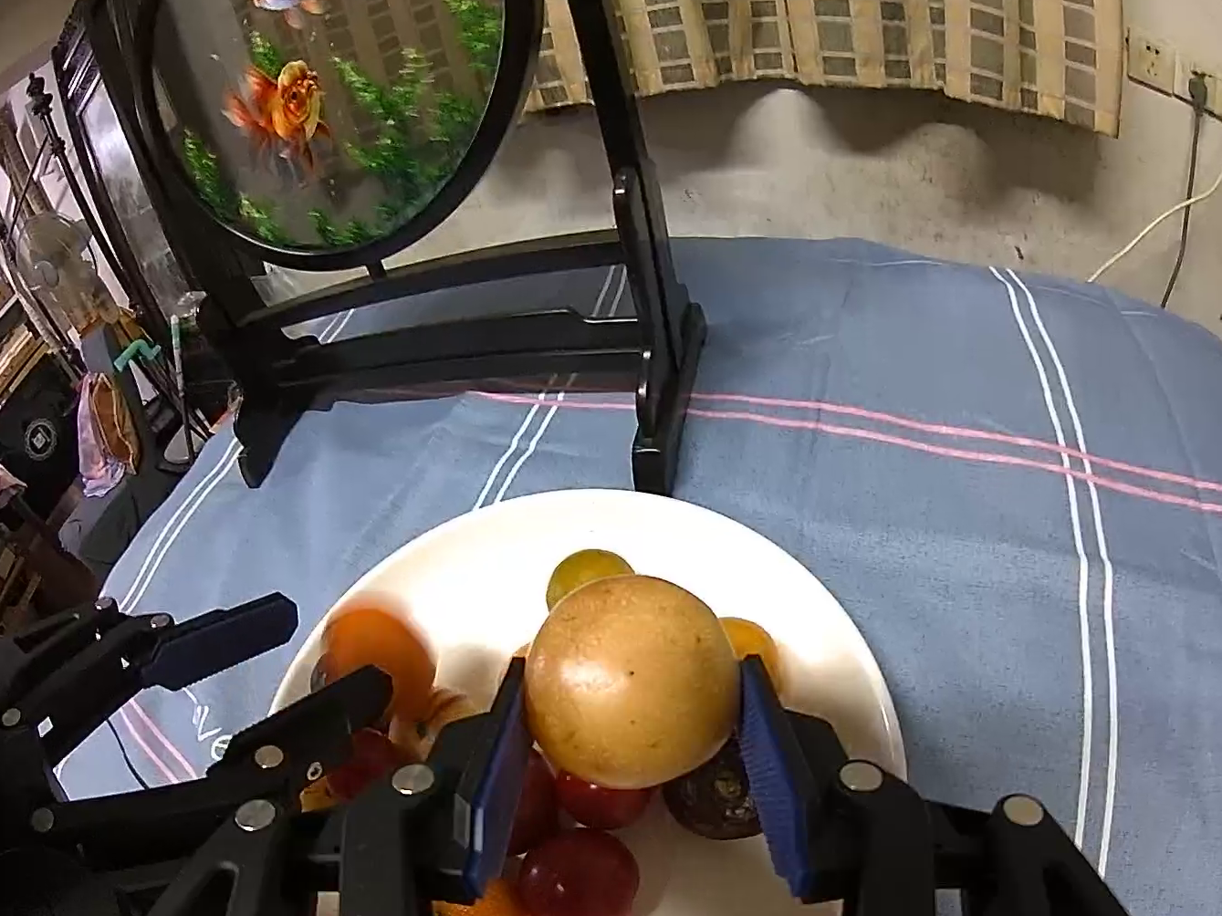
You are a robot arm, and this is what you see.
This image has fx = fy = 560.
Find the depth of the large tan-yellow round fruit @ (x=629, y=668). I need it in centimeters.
It's about 10.1 cm away.
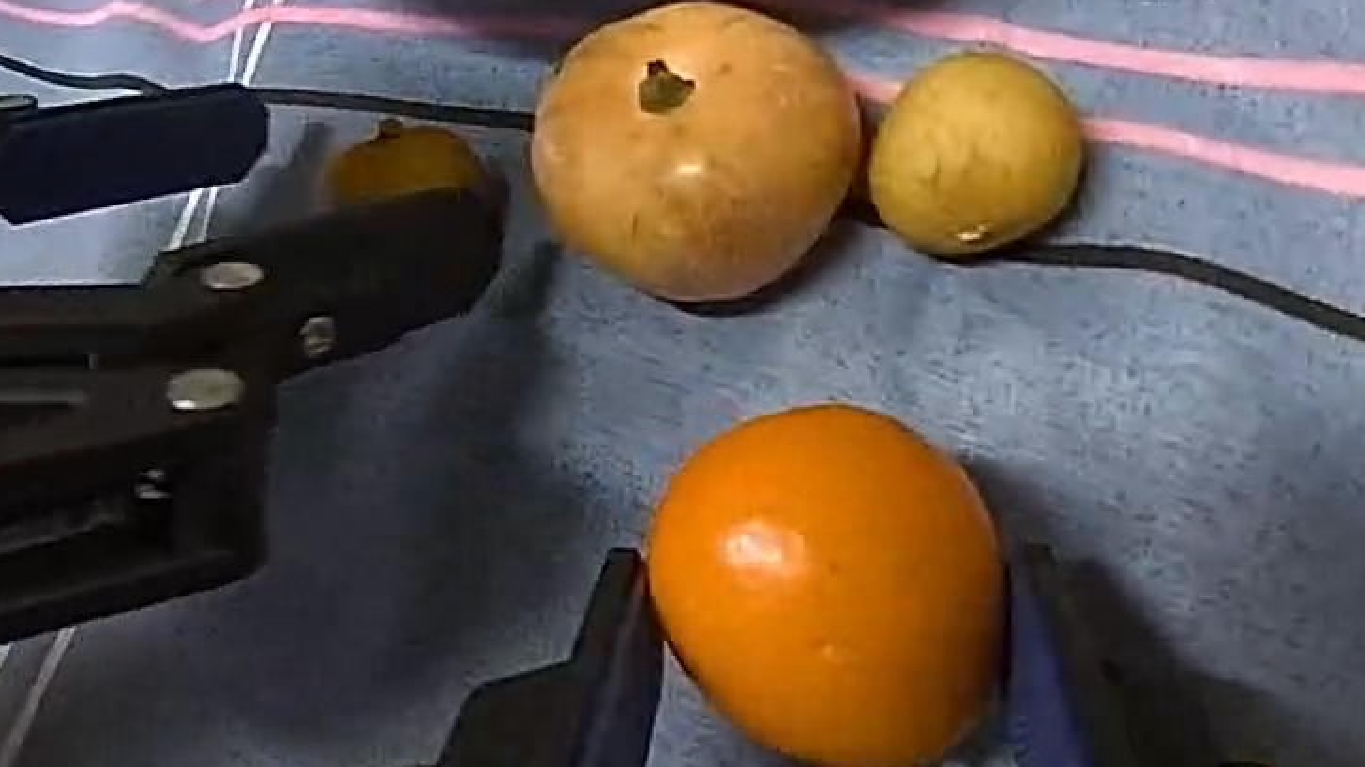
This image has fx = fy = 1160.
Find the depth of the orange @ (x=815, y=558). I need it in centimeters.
It's about 10.4 cm away.
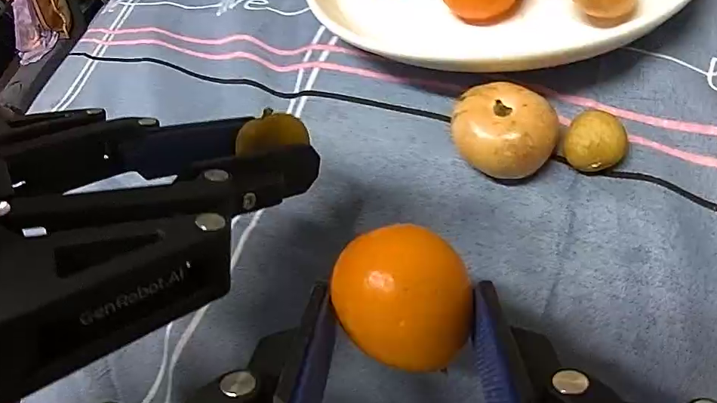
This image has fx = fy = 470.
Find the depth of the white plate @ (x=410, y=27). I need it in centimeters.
It's about 25.7 cm away.
